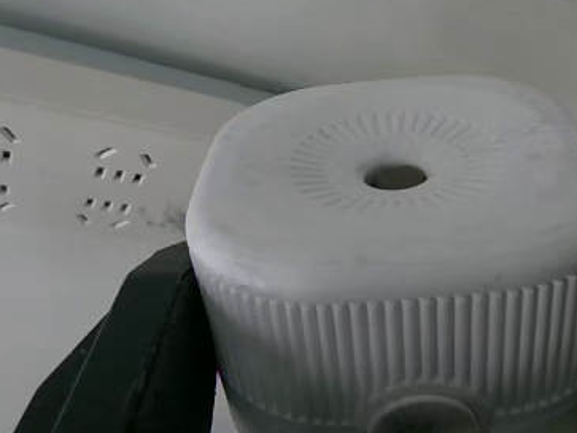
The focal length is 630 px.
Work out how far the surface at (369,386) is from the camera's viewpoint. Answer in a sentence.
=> The surface at (369,386) lies at roughly 0.071 m from the camera.
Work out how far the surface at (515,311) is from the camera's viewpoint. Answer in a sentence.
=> The surface at (515,311) lies at roughly 0.065 m from the camera.
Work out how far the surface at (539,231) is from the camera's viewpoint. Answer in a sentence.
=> The surface at (539,231) lies at roughly 0.066 m from the camera.
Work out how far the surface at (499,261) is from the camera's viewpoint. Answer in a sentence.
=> The surface at (499,261) lies at roughly 0.064 m from the camera.
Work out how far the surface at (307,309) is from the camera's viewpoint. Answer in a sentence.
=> The surface at (307,309) lies at roughly 0.068 m from the camera.
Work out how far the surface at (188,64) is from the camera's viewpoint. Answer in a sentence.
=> The surface at (188,64) lies at roughly 0.214 m from the camera.
